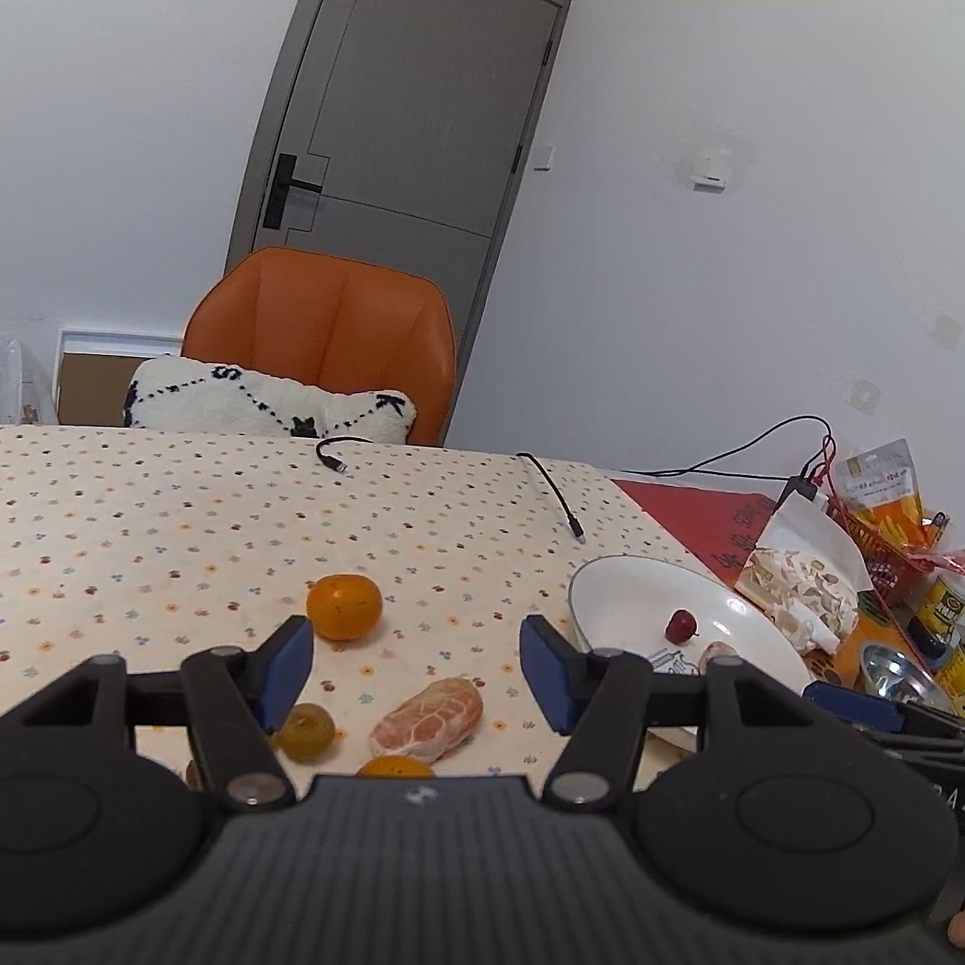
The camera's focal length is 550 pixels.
Someone behind the camera has a finger on the dark red fruit at 683,624. Should I tell them to slide it left or right to reach the large orange at 344,604?
Answer:
left
If the two vertical halves of the frame changed places, would the part of the red basket at 889,571 be found to the right of the centre line?
Answer:
no
Starting at the large orange at 344,604 and applying the offset to the dark red fruit at 683,624 twice, on which side of the dark red fruit at 683,624 do you land, left or right?
Answer:
right
